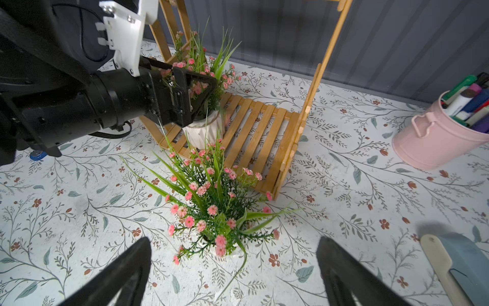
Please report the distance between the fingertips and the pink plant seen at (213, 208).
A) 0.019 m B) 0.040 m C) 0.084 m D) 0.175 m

C

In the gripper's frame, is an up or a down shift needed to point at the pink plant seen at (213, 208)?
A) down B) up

A

